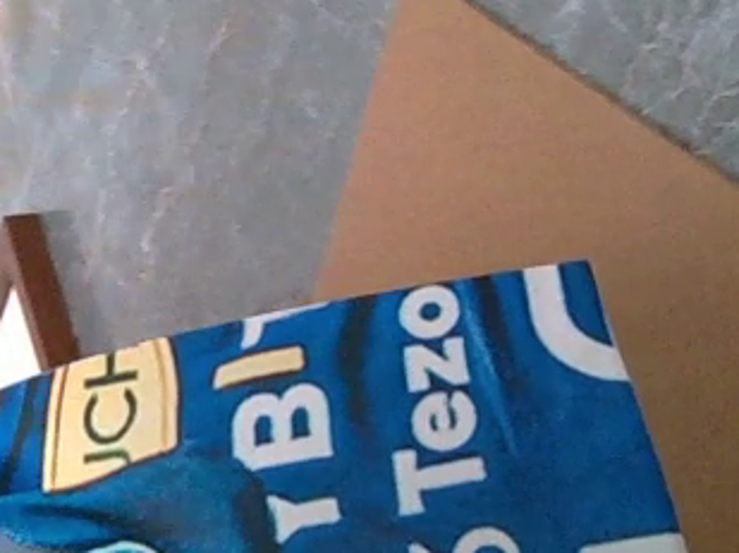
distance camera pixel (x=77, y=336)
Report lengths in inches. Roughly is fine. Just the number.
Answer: 16
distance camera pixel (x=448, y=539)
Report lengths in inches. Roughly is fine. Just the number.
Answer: 4
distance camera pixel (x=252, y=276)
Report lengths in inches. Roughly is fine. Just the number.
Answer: 11
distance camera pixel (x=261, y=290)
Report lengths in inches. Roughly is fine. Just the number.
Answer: 10
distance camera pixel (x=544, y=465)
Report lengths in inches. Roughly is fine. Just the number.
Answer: 4
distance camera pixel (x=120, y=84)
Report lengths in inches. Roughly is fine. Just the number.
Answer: 13
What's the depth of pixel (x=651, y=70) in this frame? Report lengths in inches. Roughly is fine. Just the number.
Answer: 6
